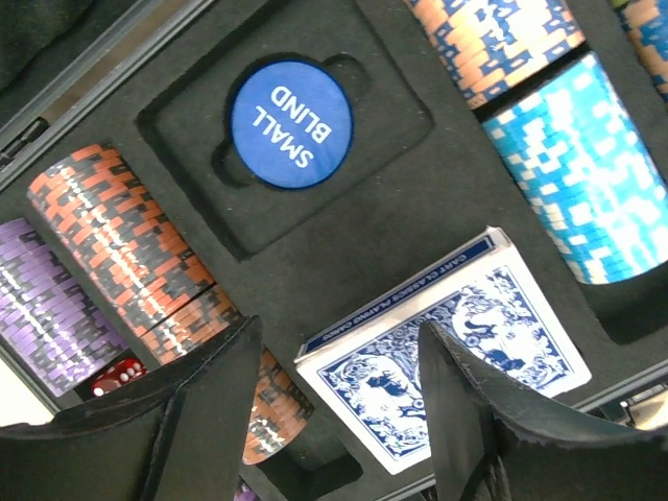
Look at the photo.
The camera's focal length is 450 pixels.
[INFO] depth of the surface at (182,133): 18.1 cm
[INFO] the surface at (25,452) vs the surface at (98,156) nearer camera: the surface at (25,452)
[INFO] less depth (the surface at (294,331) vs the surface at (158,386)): the surface at (158,386)
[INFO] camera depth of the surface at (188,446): 8.4 cm
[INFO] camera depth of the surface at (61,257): 19.1 cm
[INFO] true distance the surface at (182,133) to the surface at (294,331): 9.0 cm
